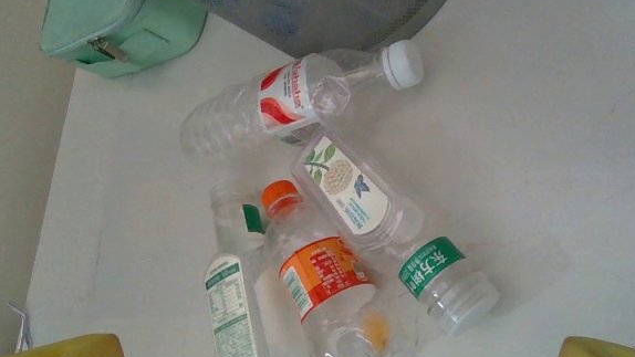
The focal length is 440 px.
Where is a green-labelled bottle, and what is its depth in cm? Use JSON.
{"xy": [430, 268], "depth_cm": 25.2}
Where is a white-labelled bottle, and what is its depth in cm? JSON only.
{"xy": [235, 356], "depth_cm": 30.7}
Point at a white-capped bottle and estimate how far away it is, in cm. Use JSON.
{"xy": [287, 100], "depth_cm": 32.2}
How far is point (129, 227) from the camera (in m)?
0.536
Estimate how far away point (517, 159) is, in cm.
27.9
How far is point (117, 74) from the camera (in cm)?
59.5
